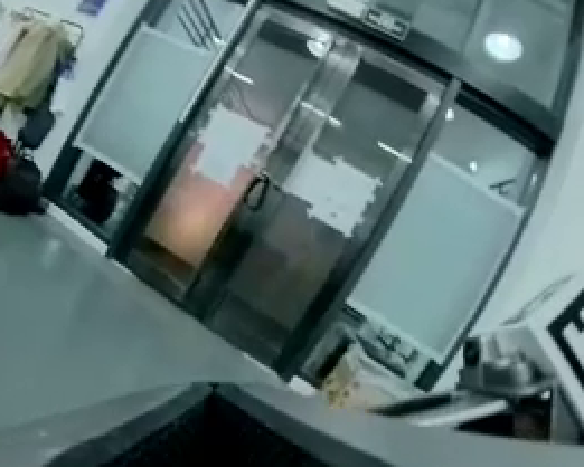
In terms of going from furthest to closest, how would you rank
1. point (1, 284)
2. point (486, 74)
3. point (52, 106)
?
point (486, 74) → point (52, 106) → point (1, 284)

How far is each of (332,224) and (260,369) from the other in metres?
1.183

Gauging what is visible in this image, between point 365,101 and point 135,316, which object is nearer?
point 135,316

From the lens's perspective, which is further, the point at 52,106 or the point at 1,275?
the point at 52,106

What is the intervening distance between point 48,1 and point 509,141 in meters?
4.234

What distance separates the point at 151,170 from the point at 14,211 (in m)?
1.133

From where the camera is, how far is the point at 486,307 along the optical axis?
7.930 feet

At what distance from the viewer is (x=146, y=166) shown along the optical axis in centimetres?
253.5

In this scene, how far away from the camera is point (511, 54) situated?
2.507 m

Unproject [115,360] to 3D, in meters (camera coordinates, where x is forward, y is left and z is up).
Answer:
(1.459, 0.842, -0.648)

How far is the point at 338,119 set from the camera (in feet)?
8.116

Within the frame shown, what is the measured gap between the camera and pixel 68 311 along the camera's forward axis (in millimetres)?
1528

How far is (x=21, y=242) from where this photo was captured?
1.770 metres

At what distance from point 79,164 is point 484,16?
379.5cm

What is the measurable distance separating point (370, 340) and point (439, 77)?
2.042 m

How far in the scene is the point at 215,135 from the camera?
8.208 ft

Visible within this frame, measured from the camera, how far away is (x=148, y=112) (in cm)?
252.8

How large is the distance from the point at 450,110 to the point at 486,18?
38.63 inches

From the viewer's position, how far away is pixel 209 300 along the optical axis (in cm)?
251.9

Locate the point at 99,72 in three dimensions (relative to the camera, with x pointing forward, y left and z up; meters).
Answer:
(2.401, 1.607, 1.408)

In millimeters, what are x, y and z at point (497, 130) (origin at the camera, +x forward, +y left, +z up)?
(2531, -1657, 781)

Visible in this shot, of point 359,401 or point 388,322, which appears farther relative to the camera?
point 388,322

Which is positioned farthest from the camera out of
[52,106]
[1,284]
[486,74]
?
[486,74]
